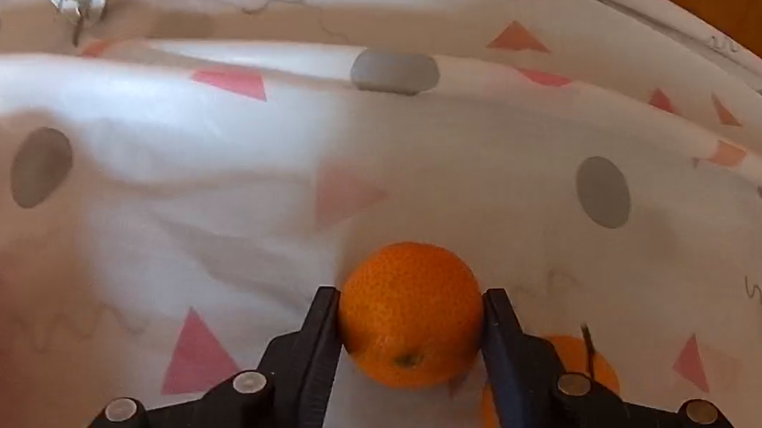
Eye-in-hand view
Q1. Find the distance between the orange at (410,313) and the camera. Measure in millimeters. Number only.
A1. 97

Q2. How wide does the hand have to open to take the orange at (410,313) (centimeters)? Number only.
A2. 3.6

